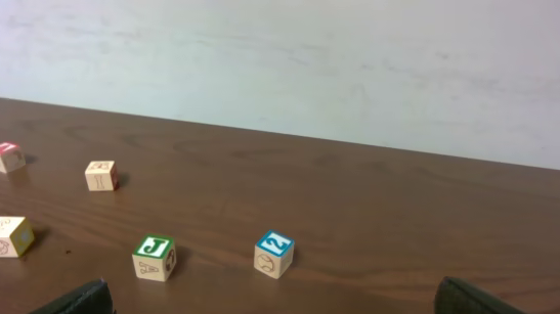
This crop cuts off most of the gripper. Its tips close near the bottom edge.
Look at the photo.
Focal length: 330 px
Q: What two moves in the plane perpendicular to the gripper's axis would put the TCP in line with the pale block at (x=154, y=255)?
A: Left 0.106 m and down 0.115 m
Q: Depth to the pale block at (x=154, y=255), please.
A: Around 0.304 m
